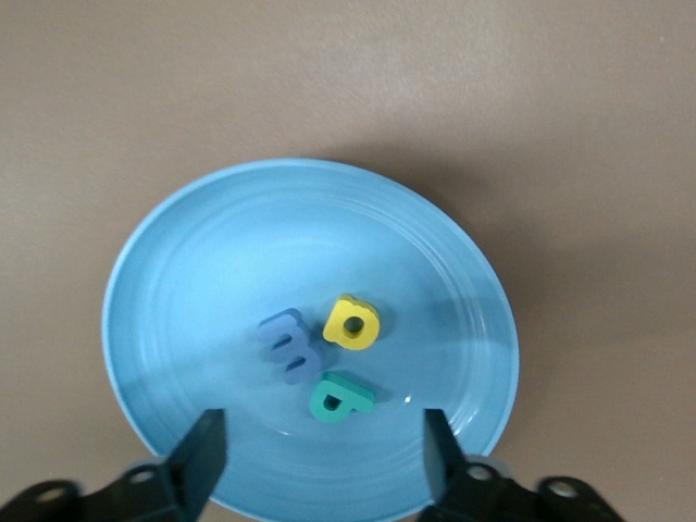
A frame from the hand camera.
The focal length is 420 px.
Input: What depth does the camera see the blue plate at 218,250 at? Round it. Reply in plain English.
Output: About 8 in.
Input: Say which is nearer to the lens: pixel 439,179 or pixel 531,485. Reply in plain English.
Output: I'd say pixel 439,179.
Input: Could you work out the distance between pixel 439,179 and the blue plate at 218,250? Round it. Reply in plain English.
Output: roughly 4 in
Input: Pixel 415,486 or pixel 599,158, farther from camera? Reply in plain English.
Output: The farther one is pixel 415,486.
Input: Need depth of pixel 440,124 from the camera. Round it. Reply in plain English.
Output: 7 in, roughly.
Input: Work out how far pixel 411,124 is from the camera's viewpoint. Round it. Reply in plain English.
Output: Depth: 7 in.
